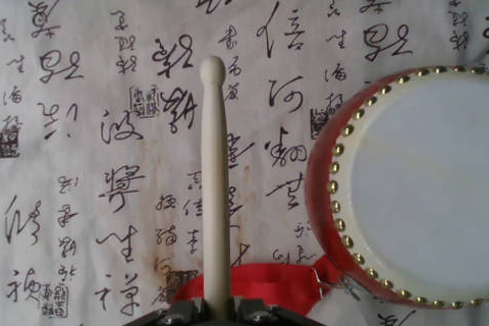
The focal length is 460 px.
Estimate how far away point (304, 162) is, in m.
0.427
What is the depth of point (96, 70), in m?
0.440
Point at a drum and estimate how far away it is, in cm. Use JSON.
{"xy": [436, 183], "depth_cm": 30.7}
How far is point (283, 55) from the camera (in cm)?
43.0
